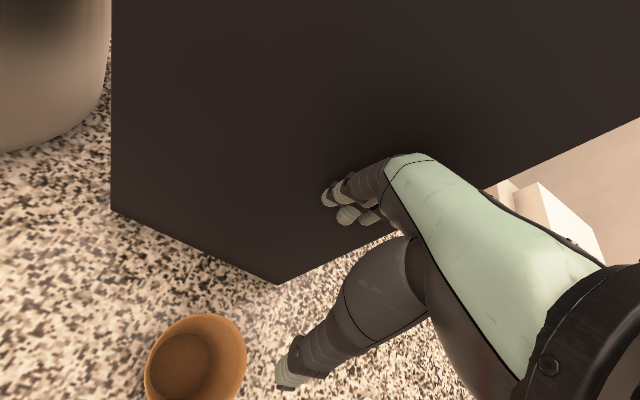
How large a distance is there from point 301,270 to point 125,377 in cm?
21.3

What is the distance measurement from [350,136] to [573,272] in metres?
0.138

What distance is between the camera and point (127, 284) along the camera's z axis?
0.339 m

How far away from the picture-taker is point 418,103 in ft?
0.518

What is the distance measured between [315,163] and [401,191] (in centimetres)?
10.6

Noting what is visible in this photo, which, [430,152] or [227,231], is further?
[227,231]

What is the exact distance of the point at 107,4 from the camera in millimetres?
284

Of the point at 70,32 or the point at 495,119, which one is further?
the point at 70,32

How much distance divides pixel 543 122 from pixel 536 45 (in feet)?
0.140

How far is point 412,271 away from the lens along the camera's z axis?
93mm

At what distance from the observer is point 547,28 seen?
12.0 centimetres

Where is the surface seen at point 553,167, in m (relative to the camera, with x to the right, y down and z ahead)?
(1.511, -0.210, 1.900)

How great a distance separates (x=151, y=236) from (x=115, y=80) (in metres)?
0.232

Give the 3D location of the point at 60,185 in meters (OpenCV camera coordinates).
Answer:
(-0.304, -0.017, 0.344)

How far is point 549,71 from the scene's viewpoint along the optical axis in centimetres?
13.2

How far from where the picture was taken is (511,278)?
0.221 ft

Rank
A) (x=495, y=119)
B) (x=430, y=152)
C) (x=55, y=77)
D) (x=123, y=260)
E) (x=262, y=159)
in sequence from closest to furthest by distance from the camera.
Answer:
1. (x=495, y=119)
2. (x=430, y=152)
3. (x=262, y=159)
4. (x=55, y=77)
5. (x=123, y=260)

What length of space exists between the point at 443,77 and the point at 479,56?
17 millimetres

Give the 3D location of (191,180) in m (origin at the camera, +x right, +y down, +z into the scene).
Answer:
(-0.117, -0.018, 0.267)

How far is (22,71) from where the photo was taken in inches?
9.92

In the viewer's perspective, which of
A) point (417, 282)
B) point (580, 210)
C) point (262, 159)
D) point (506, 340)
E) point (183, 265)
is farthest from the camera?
point (580, 210)

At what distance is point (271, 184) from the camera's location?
0.802 feet
